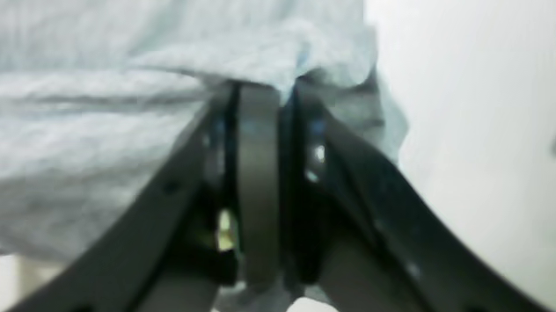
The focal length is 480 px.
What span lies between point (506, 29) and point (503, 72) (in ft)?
0.090

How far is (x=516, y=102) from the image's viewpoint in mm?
309

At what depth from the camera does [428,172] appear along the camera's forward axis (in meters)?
0.281

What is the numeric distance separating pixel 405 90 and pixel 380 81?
0.060 ft

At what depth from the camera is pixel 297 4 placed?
0.690 feet

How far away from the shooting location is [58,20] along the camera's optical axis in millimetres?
176

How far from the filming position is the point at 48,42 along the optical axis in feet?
0.574

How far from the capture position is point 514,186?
317mm

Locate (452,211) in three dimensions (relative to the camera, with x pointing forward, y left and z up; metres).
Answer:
(0.293, -0.108, -0.034)

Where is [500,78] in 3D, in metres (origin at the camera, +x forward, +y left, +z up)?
(0.300, -0.143, 0.050)

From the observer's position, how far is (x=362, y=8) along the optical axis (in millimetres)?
244

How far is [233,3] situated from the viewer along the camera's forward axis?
199mm

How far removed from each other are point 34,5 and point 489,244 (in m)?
0.286

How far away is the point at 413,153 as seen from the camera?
0.274 m

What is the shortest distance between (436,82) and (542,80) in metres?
0.097

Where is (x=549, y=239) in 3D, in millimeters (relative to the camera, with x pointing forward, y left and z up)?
(339, -197, -61)
